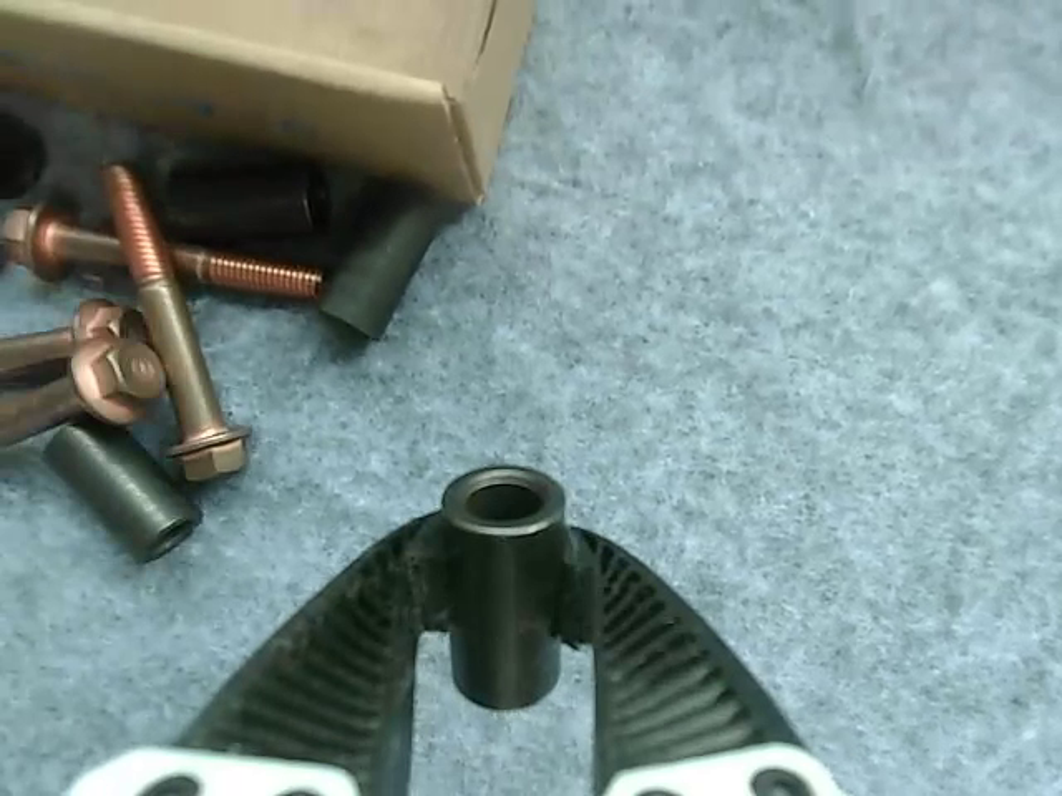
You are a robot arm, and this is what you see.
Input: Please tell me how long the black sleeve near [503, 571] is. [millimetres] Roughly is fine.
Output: roughly 39 millimetres
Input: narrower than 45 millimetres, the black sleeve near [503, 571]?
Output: yes
